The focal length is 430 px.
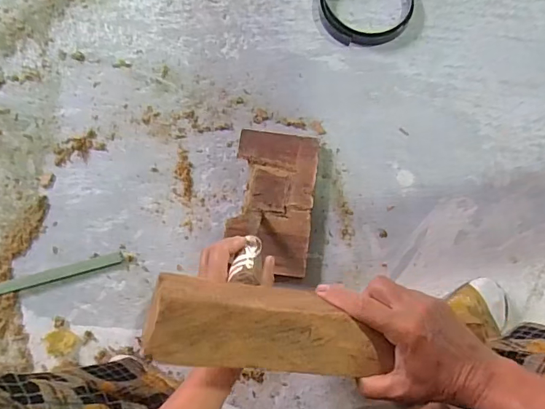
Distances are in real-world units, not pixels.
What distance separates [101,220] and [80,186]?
0.212 ft

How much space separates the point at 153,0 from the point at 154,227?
0.384m

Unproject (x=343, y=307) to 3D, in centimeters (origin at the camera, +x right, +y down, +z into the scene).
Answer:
(5.9, 8.6, 35.9)

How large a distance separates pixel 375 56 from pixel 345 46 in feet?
0.173

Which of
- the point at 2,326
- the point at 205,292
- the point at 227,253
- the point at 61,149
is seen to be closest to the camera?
the point at 205,292

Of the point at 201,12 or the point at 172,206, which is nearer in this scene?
the point at 172,206

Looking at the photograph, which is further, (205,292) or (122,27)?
(122,27)

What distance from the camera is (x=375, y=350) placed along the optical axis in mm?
367

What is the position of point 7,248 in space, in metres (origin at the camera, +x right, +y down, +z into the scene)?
(-0.388, 0.064, 0.630)

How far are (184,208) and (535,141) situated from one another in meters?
0.562

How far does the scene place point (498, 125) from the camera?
684mm

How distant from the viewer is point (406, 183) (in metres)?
0.666

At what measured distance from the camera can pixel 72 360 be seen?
0.600 m

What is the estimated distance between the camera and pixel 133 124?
68.1 centimetres

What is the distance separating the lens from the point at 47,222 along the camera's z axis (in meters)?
0.643

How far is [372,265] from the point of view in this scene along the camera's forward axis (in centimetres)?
63.9

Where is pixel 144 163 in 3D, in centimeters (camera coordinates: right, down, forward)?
(-19.9, -6.3, 66.8)

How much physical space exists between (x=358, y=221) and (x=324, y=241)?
0.060 metres

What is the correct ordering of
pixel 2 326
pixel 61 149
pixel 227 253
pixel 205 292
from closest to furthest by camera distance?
pixel 205 292
pixel 227 253
pixel 2 326
pixel 61 149

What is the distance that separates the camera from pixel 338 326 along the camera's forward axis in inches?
13.94

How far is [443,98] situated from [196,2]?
17.30 inches

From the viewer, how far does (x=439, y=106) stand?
27.03 inches

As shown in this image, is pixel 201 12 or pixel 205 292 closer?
pixel 205 292
